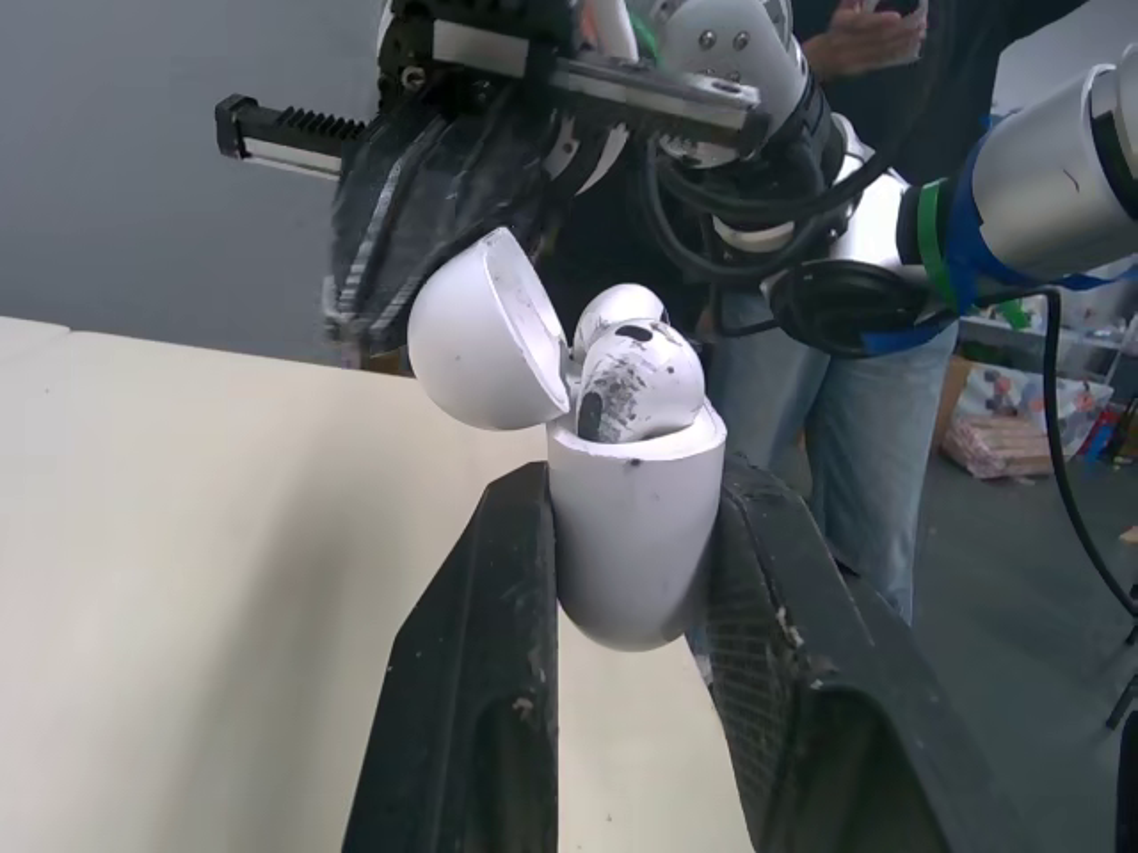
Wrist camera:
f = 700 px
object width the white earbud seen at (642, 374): 0.013m.
